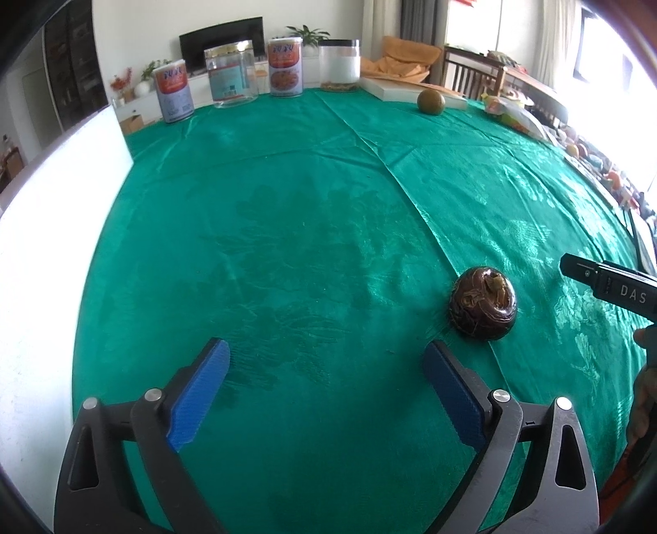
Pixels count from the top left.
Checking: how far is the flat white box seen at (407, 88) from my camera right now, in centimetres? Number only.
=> 36.5
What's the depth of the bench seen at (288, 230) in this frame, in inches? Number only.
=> 6.5
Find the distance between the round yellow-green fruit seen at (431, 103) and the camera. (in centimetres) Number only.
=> 32.5
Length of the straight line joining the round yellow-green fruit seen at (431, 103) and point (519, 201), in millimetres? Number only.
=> 243
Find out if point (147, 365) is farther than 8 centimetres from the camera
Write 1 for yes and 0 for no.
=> 1
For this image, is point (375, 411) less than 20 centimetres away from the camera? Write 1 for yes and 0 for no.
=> 1
